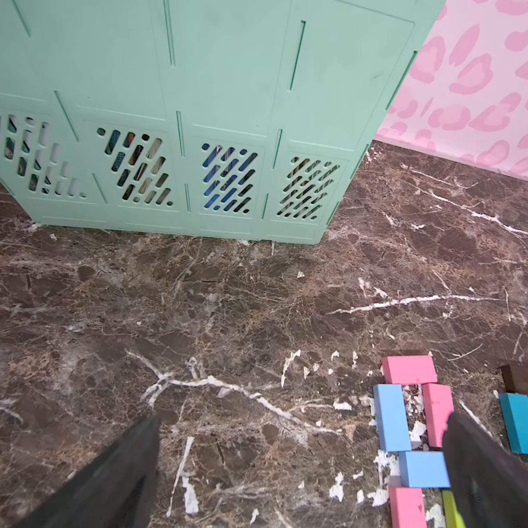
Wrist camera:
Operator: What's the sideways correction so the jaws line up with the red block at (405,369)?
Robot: Right 4.6 inches.
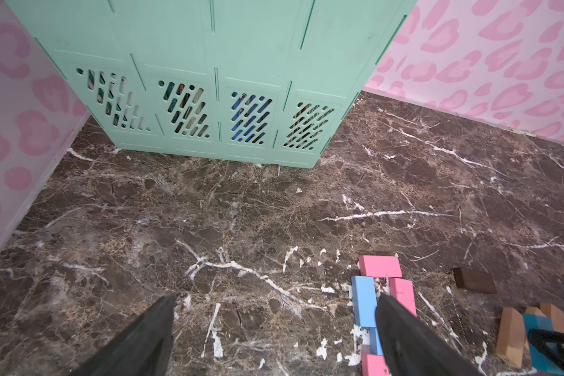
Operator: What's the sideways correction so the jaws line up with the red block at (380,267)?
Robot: Right 6.2 inches.
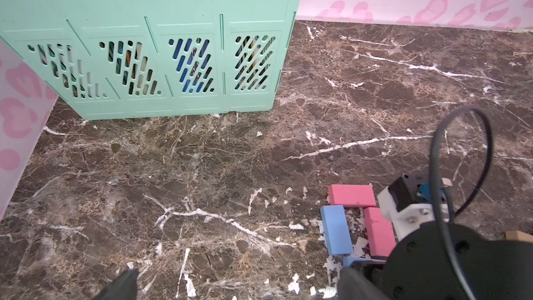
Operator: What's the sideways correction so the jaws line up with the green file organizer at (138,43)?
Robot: Left 4.7 inches.
